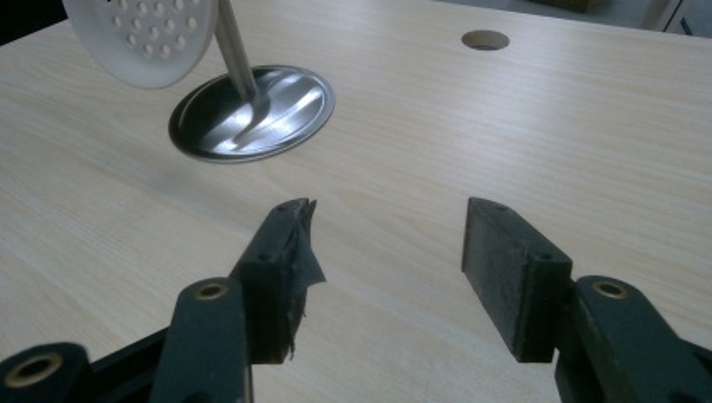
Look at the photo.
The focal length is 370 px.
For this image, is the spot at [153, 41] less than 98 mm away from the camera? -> No
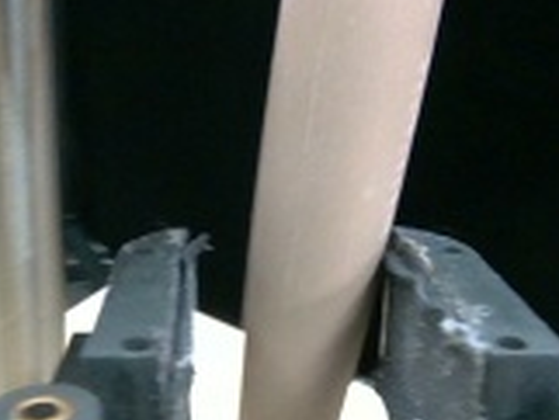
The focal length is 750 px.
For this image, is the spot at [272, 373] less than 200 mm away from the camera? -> Yes
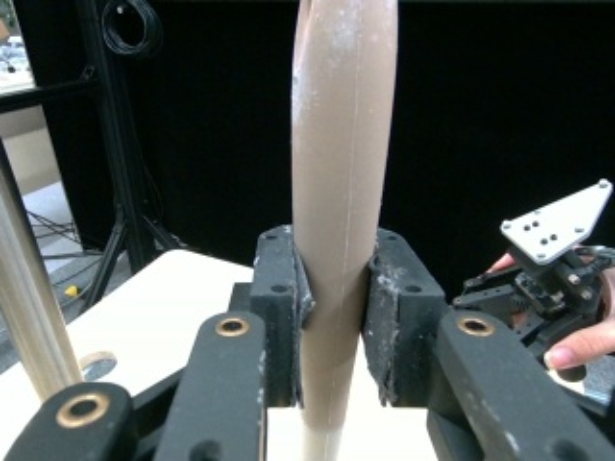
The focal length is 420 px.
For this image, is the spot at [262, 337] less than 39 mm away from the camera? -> No
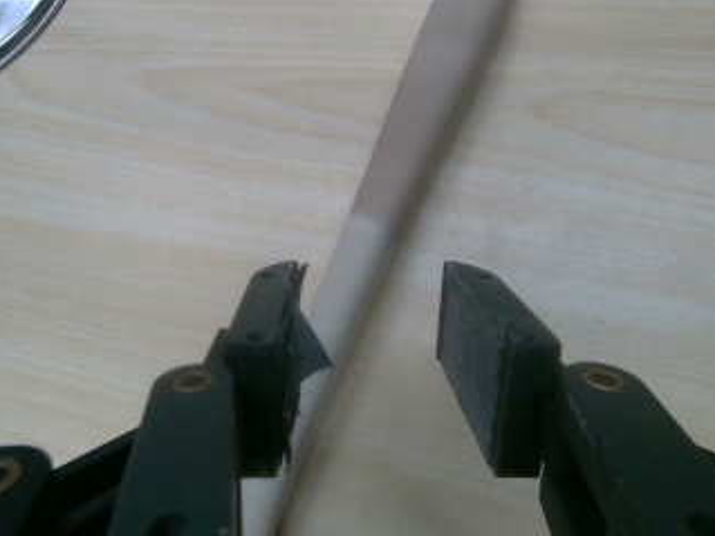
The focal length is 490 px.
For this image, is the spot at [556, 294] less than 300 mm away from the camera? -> Yes
